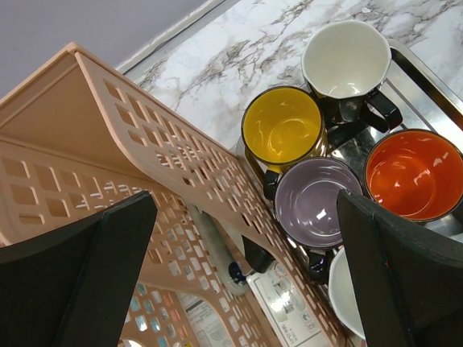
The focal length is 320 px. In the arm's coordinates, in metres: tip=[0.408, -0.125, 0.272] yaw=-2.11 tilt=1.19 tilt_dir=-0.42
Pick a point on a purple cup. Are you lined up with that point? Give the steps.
Purple cup: at (304, 201)
Spot straight below the gripper: (306, 229)
Offset right in the image ≈ -0.002 m
Offset up in the image ≈ 0.035 m
Image right, in the arm's axes = (cos(yaw), sin(yaw)) = (cos(-2.11), sin(-2.11)) = (-0.513, -0.858)
Image up, in the arm's axes = (-sin(yaw), cos(yaw)) = (0.858, -0.513)
Move = offset right * image right + offset up * image up = -0.002 * (-0.513, -0.858) + 0.035 * (0.858, -0.513) = (0.031, -0.016) m
Target = tip + move = (0.408, -0.125) + (0.031, -0.016) = (0.439, -0.141) m
Distance to move = sqrt(0.031^2 + (-0.016)^2) = 0.035 m
Lined up (within 0.02 m)? 0.035 >= 0.02, so no
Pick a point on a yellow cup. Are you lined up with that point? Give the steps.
Yellow cup: at (283, 130)
Spot straight below the gripper: (306, 229)
Offset right in the image ≈ -0.025 m
Offset up in the image ≈ 0.129 m
Image right, in the arm's axes = (cos(yaw), sin(yaw)) = (cos(-2.11), sin(-2.11)) = (-0.513, -0.858)
Image up, in the arm's axes = (-sin(yaw), cos(yaw)) = (0.858, -0.513)
Move = offset right * image right + offset up * image up = -0.025 * (-0.513, -0.858) + 0.129 * (0.858, -0.513) = (0.124, -0.045) m
Target = tip + move = (0.408, -0.125) + (0.124, -0.045) = (0.532, -0.170) m
Distance to move = sqrt(0.124^2 + (-0.045)^2) = 0.132 m
Lined up (within 0.02 m)? 0.132 >= 0.02, so no
